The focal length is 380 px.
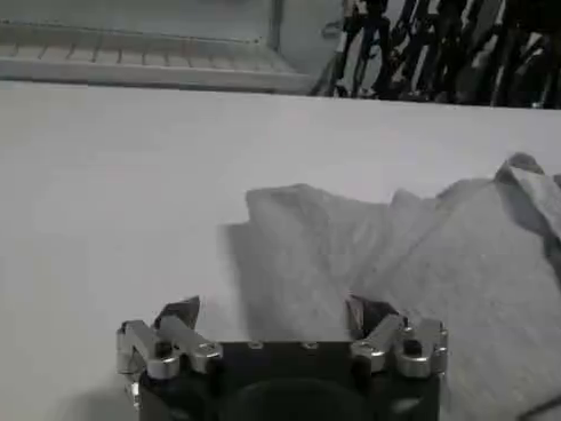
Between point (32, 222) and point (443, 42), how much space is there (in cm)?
136.1

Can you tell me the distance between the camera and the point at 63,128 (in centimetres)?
40.0

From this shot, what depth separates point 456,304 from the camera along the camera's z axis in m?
0.25

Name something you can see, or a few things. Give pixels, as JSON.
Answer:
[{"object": "T-shirt", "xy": [437, 263]}]

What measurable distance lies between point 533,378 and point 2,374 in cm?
27.7

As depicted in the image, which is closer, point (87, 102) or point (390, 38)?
point (87, 102)

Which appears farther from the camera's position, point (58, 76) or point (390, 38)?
point (390, 38)

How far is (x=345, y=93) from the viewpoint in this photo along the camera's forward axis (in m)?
1.22

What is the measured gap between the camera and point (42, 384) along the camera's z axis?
0.557 ft

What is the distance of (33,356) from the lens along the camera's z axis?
180 mm

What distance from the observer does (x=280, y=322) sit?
224mm

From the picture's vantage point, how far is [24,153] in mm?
343

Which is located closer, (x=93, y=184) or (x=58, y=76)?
(x=93, y=184)

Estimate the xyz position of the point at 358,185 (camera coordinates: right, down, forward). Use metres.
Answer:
(0.079, -0.025, 0.396)

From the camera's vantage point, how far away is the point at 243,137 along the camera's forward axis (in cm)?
45.3

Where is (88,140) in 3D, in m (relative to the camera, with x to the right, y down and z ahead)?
(-0.204, -0.075, 0.386)

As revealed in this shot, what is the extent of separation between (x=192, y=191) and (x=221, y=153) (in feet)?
0.28

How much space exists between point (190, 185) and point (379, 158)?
0.24 meters
